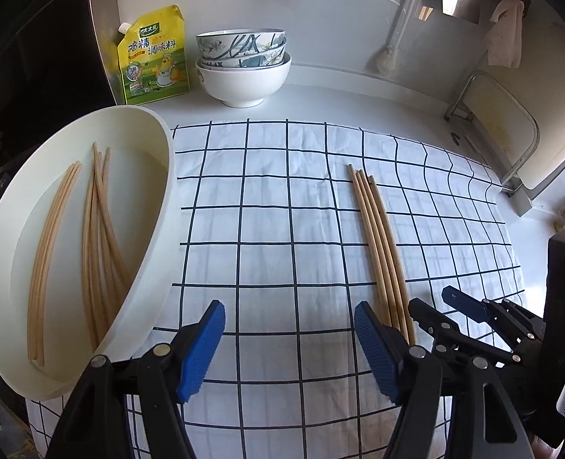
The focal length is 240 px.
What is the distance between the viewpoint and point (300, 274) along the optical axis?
0.196m

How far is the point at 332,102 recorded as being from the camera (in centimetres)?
35.1

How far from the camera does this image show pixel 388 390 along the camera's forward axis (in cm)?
6.3

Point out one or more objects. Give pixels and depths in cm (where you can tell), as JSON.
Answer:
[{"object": "brush", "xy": [386, 60], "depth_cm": 31.0}, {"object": "yellow seasoning pouch", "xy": [152, 56]}, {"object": "white oval tray", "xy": [163, 202], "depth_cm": 12.5}]

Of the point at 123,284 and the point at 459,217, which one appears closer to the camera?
the point at 123,284

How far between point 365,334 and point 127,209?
21.7cm

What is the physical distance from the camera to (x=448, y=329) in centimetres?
12.1

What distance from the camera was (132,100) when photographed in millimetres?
314

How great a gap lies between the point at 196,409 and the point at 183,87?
1.464ft

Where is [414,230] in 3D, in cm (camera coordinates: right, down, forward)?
(14.7, -0.1, 23.2)

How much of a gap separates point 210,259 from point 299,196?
0.107m

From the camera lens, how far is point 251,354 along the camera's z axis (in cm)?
15.9

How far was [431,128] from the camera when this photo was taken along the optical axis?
1.194 feet

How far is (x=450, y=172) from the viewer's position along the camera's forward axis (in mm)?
270

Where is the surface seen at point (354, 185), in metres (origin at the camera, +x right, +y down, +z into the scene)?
(0.080, -0.050, 0.249)

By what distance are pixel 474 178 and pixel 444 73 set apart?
9.91 inches

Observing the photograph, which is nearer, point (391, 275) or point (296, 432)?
point (296, 432)

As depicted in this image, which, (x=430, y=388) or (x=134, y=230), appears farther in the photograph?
(x=134, y=230)
